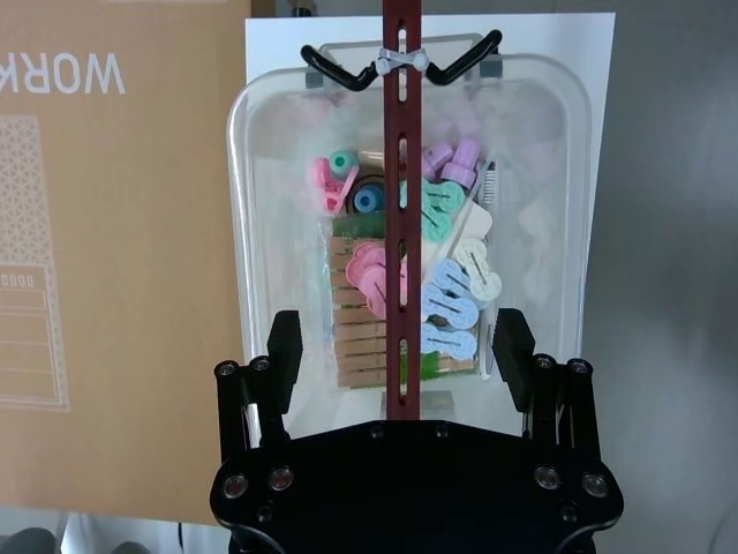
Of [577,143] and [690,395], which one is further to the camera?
[690,395]

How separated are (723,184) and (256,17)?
883mm

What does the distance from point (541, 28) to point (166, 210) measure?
1.267 feet

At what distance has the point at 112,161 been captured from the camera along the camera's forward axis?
457 mm

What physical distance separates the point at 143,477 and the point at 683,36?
1070 millimetres

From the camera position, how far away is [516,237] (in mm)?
390

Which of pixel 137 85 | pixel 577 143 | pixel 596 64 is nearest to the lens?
pixel 577 143

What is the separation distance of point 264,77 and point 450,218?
186 millimetres

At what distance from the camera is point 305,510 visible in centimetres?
10.1

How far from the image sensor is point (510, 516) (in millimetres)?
100

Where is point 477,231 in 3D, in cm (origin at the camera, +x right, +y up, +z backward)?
(9.3, 3.9, -37.8)

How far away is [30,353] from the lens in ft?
1.67

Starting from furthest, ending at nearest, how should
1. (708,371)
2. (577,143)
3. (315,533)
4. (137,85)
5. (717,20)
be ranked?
(708,371)
(717,20)
(137,85)
(577,143)
(315,533)

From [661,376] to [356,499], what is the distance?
107.5cm

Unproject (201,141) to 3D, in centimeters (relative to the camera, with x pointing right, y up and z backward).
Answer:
(-16.4, 13.5, -44.7)

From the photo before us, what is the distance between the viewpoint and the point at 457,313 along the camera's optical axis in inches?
14.44

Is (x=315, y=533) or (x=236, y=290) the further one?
(x=236, y=290)

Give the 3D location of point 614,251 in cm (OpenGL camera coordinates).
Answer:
(49.0, 5.4, -89.1)

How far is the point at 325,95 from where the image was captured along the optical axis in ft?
0.90

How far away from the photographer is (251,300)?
272 mm

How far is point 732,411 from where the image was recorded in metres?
0.97

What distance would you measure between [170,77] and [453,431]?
1.471 ft

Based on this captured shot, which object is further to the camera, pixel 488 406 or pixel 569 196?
pixel 488 406
